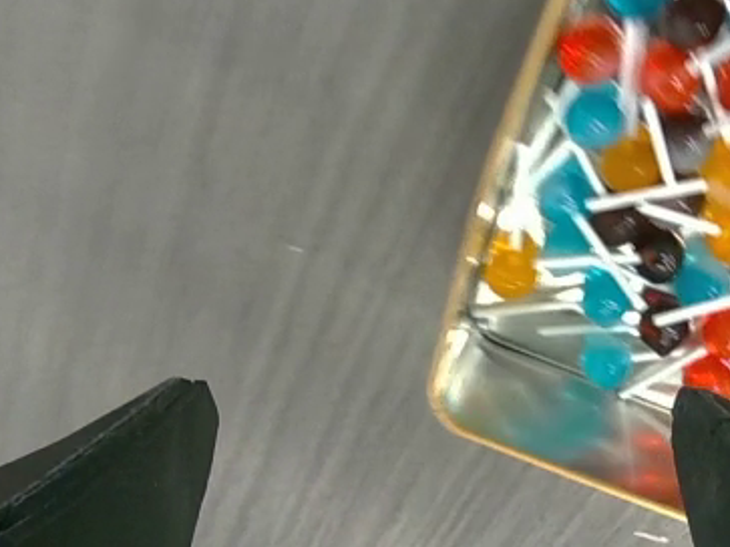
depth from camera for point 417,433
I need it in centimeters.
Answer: ~25.6 cm
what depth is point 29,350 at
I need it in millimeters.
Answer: ~296 mm
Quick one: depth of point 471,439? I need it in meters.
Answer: ~0.248 m
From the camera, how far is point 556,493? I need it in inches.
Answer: ~9.8 in
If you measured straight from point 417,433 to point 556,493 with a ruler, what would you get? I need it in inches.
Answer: ~1.9 in
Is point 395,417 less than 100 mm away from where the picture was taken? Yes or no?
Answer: no
